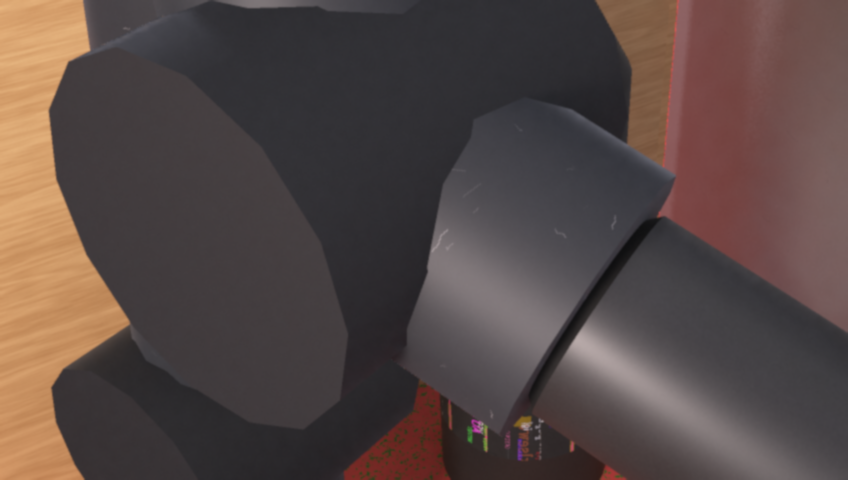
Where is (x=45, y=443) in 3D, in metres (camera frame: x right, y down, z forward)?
(-0.183, 0.098, 0.603)

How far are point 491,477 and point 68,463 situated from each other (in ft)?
0.69

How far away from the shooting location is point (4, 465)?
1.962ft

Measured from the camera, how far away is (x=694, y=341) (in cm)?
25.8

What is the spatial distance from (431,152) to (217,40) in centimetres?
4.9

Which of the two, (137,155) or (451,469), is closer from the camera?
(137,155)

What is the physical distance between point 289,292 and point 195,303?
38mm

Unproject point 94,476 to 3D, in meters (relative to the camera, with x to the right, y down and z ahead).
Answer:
(-0.126, 0.090, 0.475)

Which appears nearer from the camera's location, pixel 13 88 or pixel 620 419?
pixel 620 419

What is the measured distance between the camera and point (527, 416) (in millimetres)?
593

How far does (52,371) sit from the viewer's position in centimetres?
58.3

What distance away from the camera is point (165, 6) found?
0.28m

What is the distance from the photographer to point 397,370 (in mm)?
474

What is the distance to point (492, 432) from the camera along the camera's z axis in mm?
605

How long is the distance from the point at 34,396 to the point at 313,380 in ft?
1.18

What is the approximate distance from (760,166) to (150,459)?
770 mm

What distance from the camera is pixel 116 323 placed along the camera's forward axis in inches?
23.13

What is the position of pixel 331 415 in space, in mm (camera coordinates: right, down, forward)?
(-33, 63, 451)

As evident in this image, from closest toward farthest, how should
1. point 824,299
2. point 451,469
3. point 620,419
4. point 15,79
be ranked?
point 620,419 → point 15,79 → point 451,469 → point 824,299

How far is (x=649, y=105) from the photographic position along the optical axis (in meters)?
0.69

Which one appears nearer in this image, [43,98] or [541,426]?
[43,98]

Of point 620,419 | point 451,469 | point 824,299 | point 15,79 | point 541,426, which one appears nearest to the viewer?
point 620,419

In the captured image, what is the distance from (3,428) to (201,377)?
326 millimetres
